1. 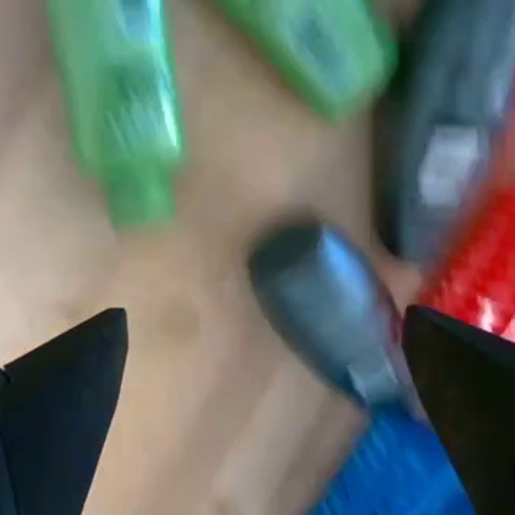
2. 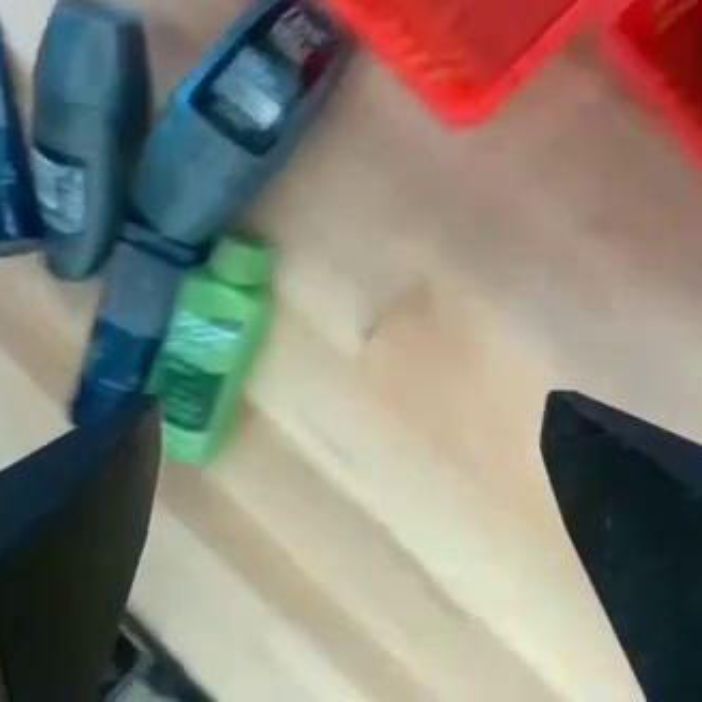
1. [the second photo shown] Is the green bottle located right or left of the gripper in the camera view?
Left.
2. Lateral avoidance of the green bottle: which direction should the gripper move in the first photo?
Right.
